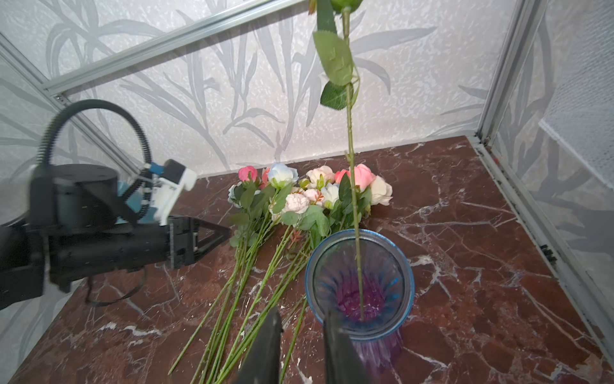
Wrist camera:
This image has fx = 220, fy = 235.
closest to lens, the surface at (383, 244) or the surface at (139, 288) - The surface at (383, 244)
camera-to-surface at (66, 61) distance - 23.7 inches
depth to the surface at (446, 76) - 20.6 inches
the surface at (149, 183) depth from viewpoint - 12.1 inches
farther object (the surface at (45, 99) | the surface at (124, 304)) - The surface at (45, 99)
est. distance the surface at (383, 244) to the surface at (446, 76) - 20.3 inches
